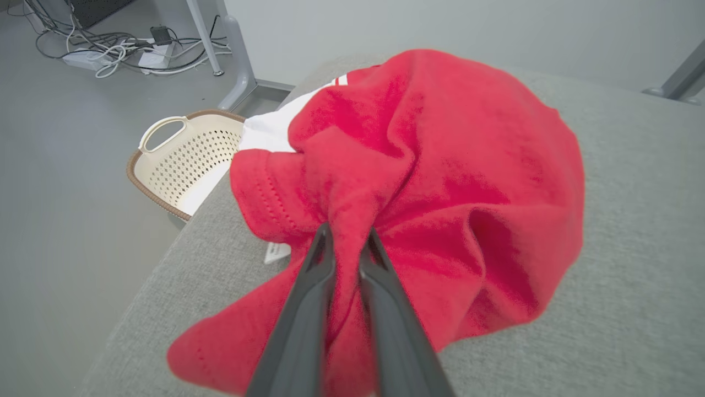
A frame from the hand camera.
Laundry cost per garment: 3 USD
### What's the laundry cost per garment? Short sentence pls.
The laundry cost is 3 USD per garment.

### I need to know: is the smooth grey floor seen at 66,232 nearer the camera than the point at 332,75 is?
No.

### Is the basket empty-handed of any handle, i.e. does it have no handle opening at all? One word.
No

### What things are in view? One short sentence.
A red cloth item held in gripper jaws, a white cloth item, a grey surface, a beige basket, cables with power strips, metal legs, a floor and a wall.

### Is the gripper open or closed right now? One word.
Closed

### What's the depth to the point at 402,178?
116 mm.

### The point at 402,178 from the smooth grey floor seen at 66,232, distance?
857 mm.

